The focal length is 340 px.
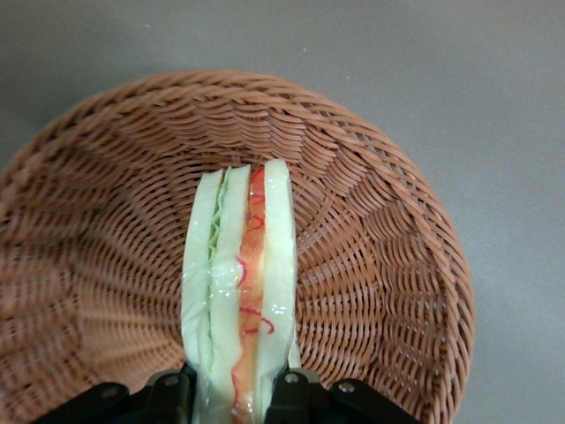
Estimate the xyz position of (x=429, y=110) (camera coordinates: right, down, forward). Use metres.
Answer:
(0.096, -0.070, 0.227)

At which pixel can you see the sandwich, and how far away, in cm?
[238,291], 13.3 cm

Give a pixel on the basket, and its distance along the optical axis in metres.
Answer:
(380, 265), 0.229 metres

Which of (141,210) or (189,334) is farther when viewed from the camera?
(141,210)

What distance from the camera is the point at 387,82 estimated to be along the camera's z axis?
22.5 cm

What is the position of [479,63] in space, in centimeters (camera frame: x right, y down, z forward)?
(12.7, -10.0, 22.2)

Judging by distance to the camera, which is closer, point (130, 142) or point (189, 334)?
point (189, 334)

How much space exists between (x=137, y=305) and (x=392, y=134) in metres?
0.208

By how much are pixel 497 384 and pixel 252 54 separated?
0.964 ft

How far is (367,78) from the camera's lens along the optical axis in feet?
0.737

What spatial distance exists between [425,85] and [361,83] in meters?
0.042

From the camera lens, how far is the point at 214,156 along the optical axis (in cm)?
21.8

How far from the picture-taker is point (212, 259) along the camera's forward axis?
14.0 cm

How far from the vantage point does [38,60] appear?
228mm

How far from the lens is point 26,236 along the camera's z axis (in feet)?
0.661

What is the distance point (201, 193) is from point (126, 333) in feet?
0.457

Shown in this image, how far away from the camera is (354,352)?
23.3cm

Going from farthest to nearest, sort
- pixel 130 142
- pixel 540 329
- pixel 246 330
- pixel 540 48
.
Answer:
pixel 540 329 > pixel 540 48 > pixel 130 142 > pixel 246 330

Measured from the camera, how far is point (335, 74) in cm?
22.5
